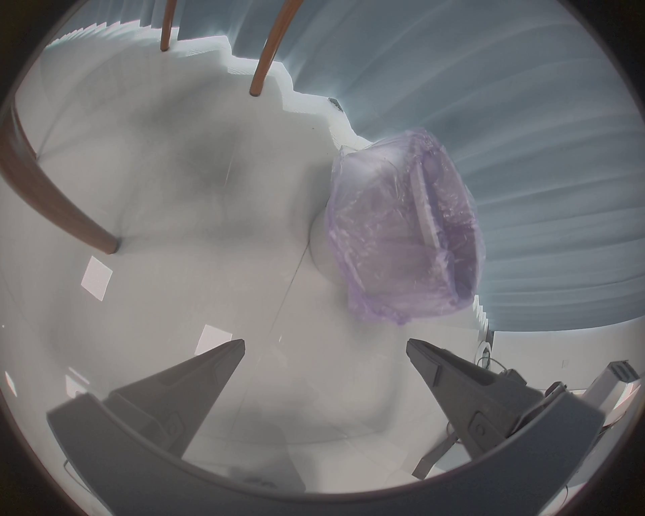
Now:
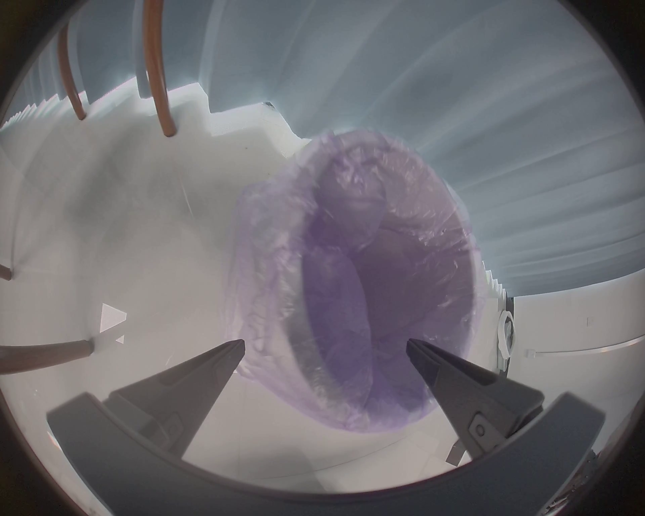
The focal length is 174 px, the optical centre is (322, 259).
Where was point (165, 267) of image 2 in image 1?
[232, 193]
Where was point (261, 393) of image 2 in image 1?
[283, 335]
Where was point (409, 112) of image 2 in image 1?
[443, 137]
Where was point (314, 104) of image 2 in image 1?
[376, 112]
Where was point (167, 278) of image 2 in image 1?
[230, 202]
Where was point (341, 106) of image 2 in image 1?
[395, 119]
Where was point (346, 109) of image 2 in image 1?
[398, 122]
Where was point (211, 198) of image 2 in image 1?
[283, 154]
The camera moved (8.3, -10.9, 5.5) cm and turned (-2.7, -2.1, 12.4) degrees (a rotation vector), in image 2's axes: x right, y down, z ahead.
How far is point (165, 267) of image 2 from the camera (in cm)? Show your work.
Same point in image 1: (232, 193)
Lens distortion: too large to triangulate
Depth by eye: about 22.9 cm
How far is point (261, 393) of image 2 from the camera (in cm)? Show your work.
Same point in image 1: (283, 335)
Lens distortion: too large to triangulate
Depth by eye: about 27.0 cm
